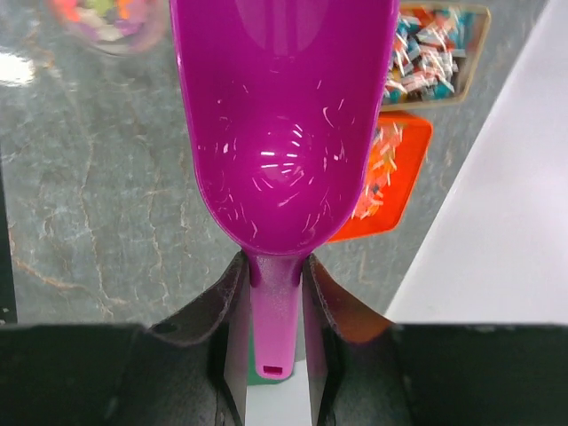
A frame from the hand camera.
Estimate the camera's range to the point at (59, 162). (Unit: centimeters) 35 centimeters from the camera.
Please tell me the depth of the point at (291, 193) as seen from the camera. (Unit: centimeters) Roughly 12 centimeters.
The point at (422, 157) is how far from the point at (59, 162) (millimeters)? I'd say 463 millimeters.
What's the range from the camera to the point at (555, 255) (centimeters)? I'd estimate 56 centimeters.
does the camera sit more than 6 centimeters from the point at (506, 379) no
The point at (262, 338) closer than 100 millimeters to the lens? no
